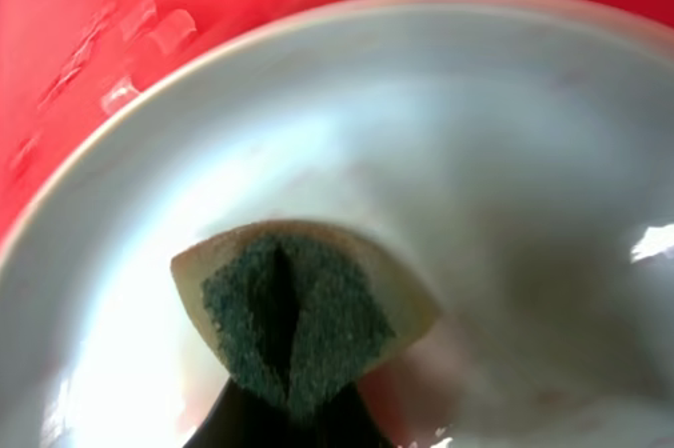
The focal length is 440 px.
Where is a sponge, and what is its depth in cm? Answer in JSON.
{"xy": [288, 295], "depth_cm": 8.4}
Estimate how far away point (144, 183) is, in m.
0.090
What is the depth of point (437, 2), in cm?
8.9
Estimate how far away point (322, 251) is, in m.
0.087
